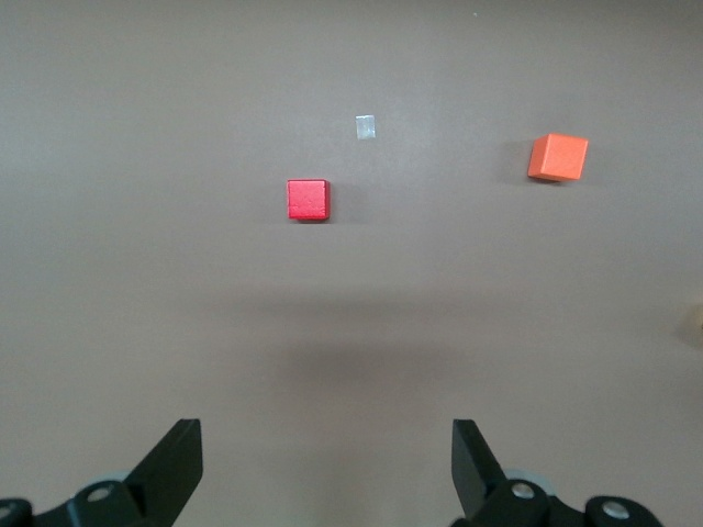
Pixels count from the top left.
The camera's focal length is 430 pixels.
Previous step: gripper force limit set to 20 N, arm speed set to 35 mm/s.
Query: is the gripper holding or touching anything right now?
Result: No, the fingers are open with nothing between them.
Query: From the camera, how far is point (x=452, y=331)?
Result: 60.5 cm.
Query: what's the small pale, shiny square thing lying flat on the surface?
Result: looks like a bit of tape or plastic
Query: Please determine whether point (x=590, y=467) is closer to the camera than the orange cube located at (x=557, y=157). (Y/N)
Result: N.
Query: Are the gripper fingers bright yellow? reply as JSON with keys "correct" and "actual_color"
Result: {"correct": false, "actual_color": "black"}
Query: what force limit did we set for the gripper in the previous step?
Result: 20 N
